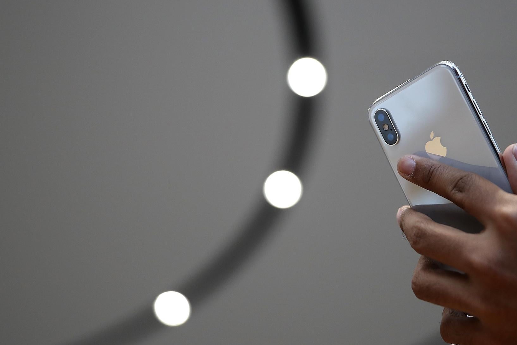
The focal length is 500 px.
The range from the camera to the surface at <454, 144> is 35 cm.
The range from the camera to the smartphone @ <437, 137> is 35 cm.
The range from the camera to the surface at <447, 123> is 35 cm.
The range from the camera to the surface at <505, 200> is 26 cm.
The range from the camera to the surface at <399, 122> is 37 cm.
